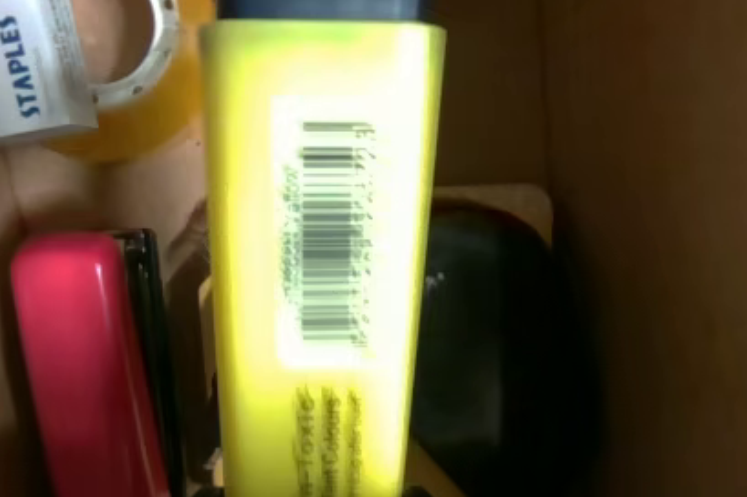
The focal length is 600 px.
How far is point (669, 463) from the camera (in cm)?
10.4
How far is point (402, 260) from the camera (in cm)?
6.6
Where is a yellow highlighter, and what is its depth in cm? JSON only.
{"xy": [322, 50], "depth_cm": 5.8}
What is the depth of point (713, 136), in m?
0.081
